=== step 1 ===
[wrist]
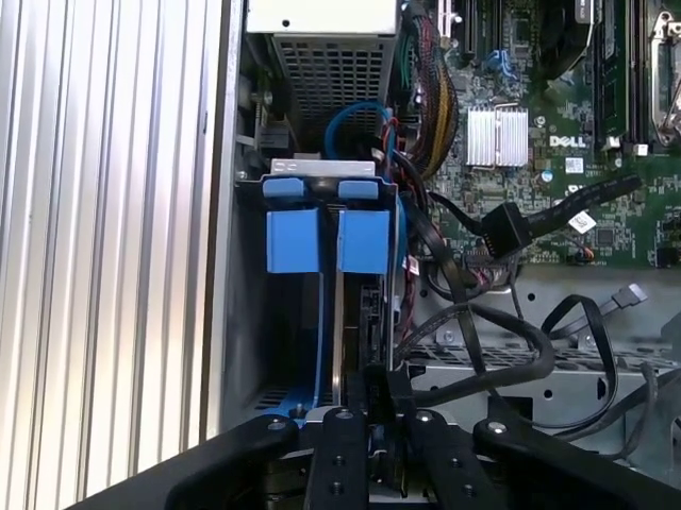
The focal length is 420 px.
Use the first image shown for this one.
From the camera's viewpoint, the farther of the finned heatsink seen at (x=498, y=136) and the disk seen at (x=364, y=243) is the finned heatsink.
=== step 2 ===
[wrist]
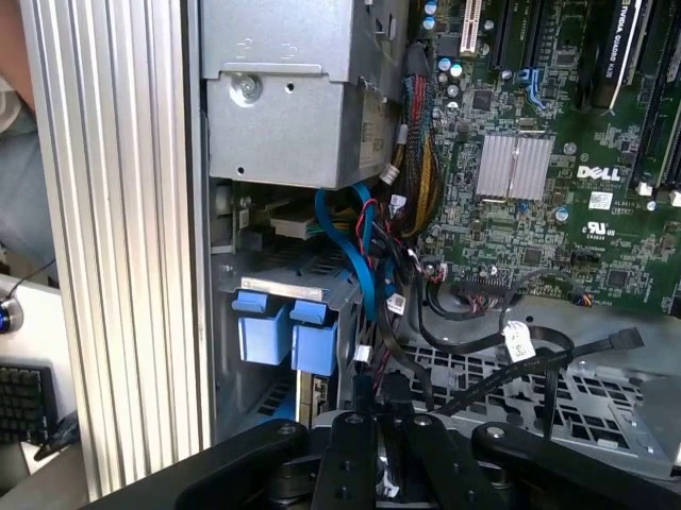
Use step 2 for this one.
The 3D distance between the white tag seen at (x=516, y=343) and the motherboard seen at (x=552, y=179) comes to 13.0 cm.
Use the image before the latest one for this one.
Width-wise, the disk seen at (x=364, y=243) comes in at 1.9 cm.
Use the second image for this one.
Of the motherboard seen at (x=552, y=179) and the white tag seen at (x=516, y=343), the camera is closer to the white tag.
